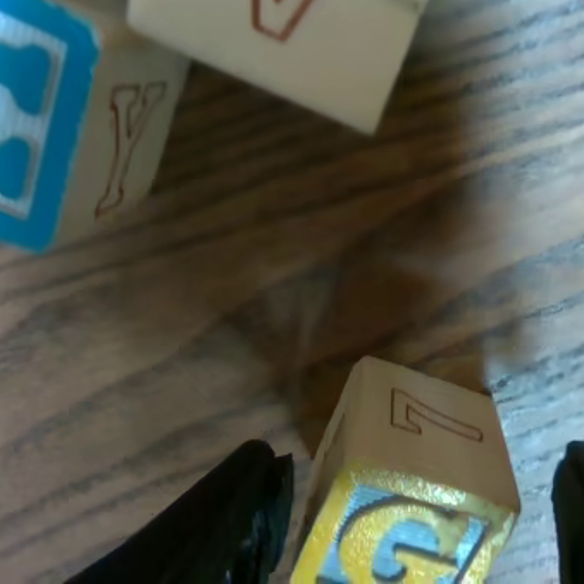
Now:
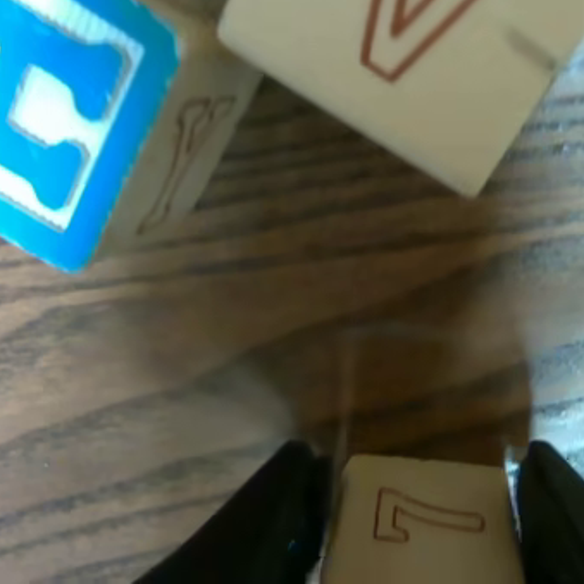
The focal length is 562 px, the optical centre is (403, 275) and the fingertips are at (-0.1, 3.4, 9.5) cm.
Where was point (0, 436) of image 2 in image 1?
[12, 432]
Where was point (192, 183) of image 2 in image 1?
[140, 166]
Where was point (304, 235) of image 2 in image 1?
[252, 201]
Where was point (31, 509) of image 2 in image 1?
[52, 495]
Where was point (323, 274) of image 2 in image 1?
[276, 235]
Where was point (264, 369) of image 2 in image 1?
[239, 331]
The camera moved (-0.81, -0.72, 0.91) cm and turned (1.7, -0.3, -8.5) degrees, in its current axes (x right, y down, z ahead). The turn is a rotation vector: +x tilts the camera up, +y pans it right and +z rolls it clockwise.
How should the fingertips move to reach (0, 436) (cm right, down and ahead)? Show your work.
Same point in image 1: (12, 432)
Lens distortion: small
Corrected for the turn = (12, 432) rotated by (-1.7, 0.3, 8.5) degrees = (-7, 390)
Parallax in y = 390 - 436 = -46 px
Pixels from centre = 390 - 275 = 115 px
Depth = (focal length * move down - pixels from centre * move ahead) / parallax = (562 * (-0.72) - 115 * 0.91) / (-46) = (-404.64 - 104.65) / (-46) = -509.29 / (-46) = 11.1 cm
Right of the camera = (x - centre x) * depth / focal length = (0 - 403) * 11.1 / 562 = -8.0 cm
Down from the camera = (y - centre y) * depth / focal length = (436 - 275) * 11.1 / 562 = 3.2 cm
Offset = (right, down, depth) - fingertips = (-8.0, 3.2, 11.1) - (-0.1, 3.4, 9.5) = (-7.9, -0.2, 1.6) cm
Between the fingers? no
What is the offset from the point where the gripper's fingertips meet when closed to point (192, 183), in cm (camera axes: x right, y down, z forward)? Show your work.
Same point in image 1: (140, 166)
Lens distortion: small
Corrected for the turn = (140, 166) rotated by (-1.7, 0.3, 8.5) degrees = (163, 146)
Parallax in y = 146 - 183 = -37 px
Pixels from centre = 146 - 275 = -129 px
Depth = (focal length * move down - pixels from centre * move ahead) / parallax = (562 * (-0.72) - (-129) * 0.91) / (-37) = (-404.64 - (-117.39)) / (-37) = -287.25 / (-37) = 7.8 cm
Right of the camera = (x - centre x) * depth / focal length = (192 - 403) * 7.8 / 562 = -2.9 cm
Down from the camera = (y - centre y) * depth / focal length = (183 - 275) * 7.8 / 562 = -1.3 cm
Offset = (right, down, depth) - fingertips = (-2.9, -1.3, 7.8) - (-0.1, 3.4, 9.5) = (-2.8, -4.7, -1.7) cm
Between the fingers? no
